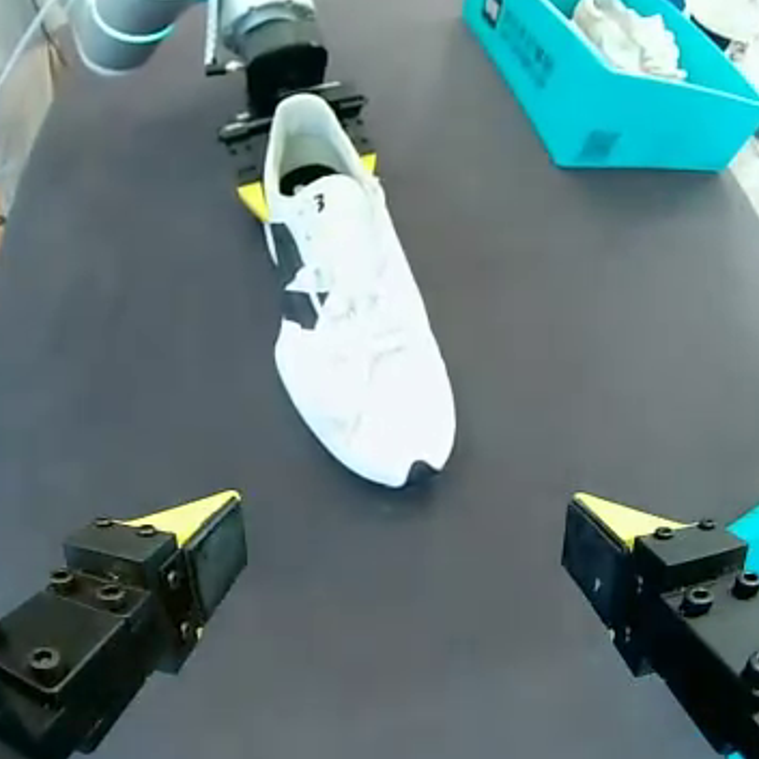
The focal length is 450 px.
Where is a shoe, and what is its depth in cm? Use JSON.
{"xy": [360, 362], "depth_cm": 27.4}
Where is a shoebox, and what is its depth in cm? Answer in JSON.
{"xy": [598, 115], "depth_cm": 38.5}
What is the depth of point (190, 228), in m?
0.380
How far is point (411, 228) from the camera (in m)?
0.402
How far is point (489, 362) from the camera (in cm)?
35.8
